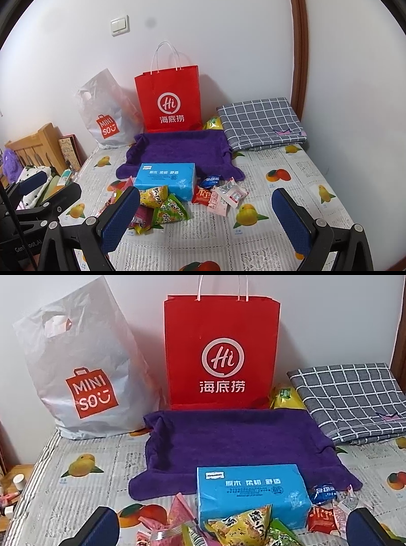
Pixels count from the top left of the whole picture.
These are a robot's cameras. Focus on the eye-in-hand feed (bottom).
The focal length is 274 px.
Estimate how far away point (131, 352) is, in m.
0.48
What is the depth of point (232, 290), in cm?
58.2
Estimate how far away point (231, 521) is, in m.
0.33
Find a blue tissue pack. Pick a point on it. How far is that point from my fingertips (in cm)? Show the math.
Where the fingertips would meet: at (232, 502), depth ≈ 13.1 cm
Blue tissue pack: at (251, 494), depth ≈ 36.0 cm
Ahead = object depth − fingertip depth = 36.0 − 13.1 = 22.9 cm
Right of the fingertips ≈ 2.5 cm
Down from the fingertips ≈ 4.9 cm
Total distance = √(ahead² + right² + down²) = √(22.9² + 2.5² + 4.9²) = 23.6 cm
